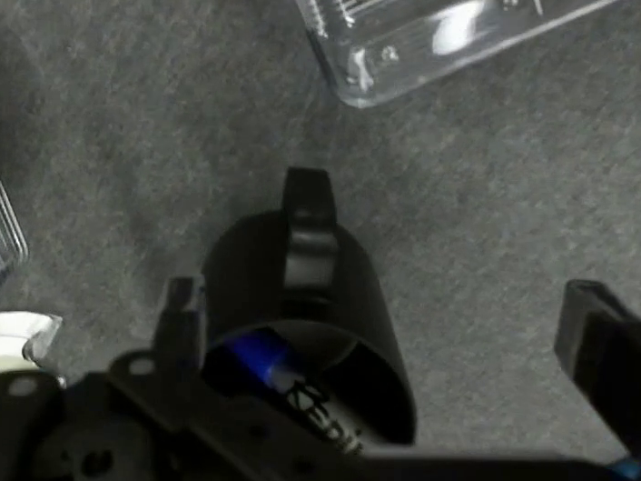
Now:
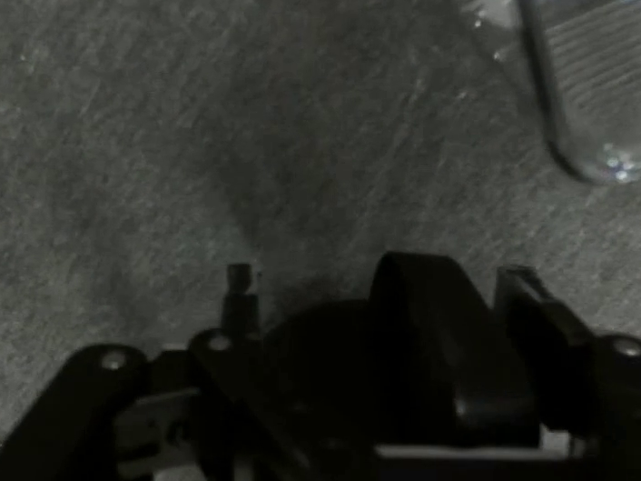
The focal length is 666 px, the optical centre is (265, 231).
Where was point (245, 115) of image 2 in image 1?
[208, 86]
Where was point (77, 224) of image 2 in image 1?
[103, 157]
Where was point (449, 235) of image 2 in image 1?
[349, 168]
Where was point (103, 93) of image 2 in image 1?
[119, 71]
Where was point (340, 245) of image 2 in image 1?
[274, 173]
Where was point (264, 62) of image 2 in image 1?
[219, 51]
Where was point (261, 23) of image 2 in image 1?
[216, 26]
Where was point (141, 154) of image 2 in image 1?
[143, 111]
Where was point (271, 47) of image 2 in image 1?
[223, 42]
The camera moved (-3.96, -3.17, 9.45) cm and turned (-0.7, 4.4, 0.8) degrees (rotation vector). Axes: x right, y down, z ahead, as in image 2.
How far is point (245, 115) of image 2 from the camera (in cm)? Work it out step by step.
Match in image 1: (208, 86)
Lens distortion: small
Corrected for the turn = (208, 86) rotated by (0.7, -4.4, -0.8) degrees = (154, 77)
Parallax in x = 154 − 245 = -91 px
Pixels from centre = 154 − 265 = -111 px
Depth = (focal length × move right − pixels from centre × move ahead) / parallax = (666 × (-3.96) − (-111) × 9.45) / (-91) = (-2637.36 − (-1048.95)) / (-91) = -1588.41 / (-91) = 17.5 cm
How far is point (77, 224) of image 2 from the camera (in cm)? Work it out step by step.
Match in image 1: (103, 157)
Lens distortion: small
Corrected for the turn = (103, 157) rotated by (0.7, -4.4, -0.8) degrees = (46, 150)
Parallax in y = 150 − 224 = -74 px
Pixels from centre = 150 − 231 = -81 px
Depth = (focal length × move down − pixels from centre × move ahead) / parallax = (666 × (-3.17) − (-81) × 9.45) / (-74) = (-2111.22 − (-765.45)) / (-74) = -1345.77 / (-74) = 18.2 cm
